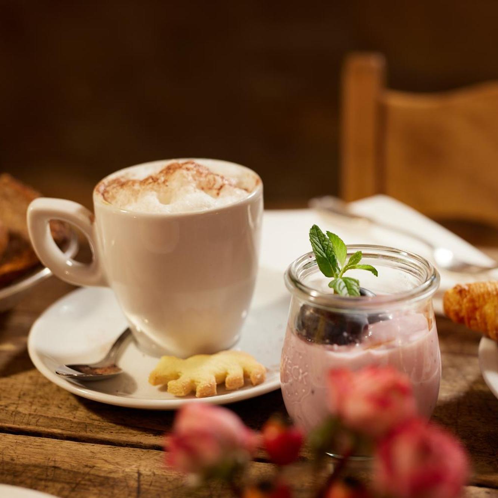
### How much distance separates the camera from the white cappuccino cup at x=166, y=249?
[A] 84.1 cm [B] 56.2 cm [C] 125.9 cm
[B]

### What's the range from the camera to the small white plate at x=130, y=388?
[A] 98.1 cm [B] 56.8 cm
[B]

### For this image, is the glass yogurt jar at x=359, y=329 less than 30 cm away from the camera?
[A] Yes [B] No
[B]

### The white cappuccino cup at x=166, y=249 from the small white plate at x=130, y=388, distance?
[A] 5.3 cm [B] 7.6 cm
[B]

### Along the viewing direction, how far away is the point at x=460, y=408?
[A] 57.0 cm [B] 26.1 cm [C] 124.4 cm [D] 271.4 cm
[A]

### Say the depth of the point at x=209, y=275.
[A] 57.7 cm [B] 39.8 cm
[A]

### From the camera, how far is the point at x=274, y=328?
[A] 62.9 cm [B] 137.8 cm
[A]

